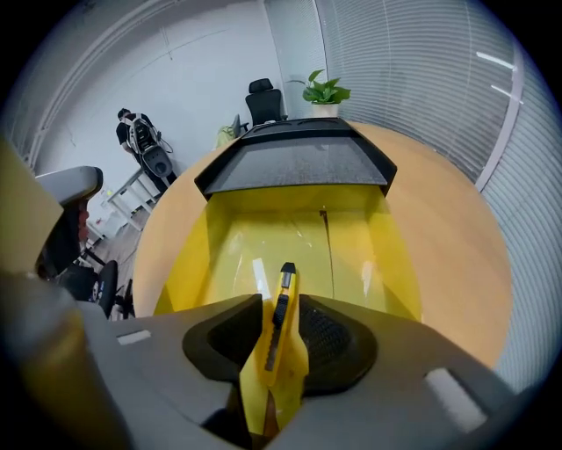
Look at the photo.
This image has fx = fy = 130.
Question: Give me the depth of the spot at pixel (304,214). In cm, please. Answer in a sentence.
Answer: The scene depth at the spot at pixel (304,214) is 17.7 centimeters.

Question: What's the distance from my viewpoint to the tray floor at (291,238)? In cm, please. Answer in a sentence.
Answer: The estimated depth of the tray floor at (291,238) from the camera is 15.8 centimeters.

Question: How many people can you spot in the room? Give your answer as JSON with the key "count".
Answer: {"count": 1}

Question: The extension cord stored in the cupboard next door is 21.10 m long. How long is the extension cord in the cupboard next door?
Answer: 21.10 m

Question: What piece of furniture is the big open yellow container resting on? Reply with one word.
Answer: Table

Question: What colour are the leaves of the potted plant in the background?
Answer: Bright green

Question: is the camera less than 5 centimeters away from the yellow utility knife at (278,330)
Write 1 for yes and 0 for no.
Answer: 0

